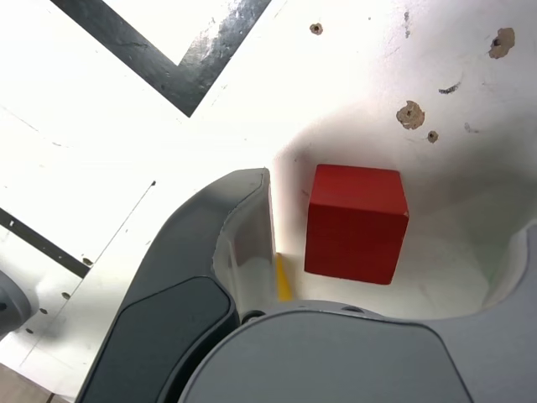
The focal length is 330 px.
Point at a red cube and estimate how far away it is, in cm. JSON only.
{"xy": [356, 222], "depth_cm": 13.6}
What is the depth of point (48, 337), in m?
0.35
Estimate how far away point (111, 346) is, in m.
0.06
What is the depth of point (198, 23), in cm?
14.5
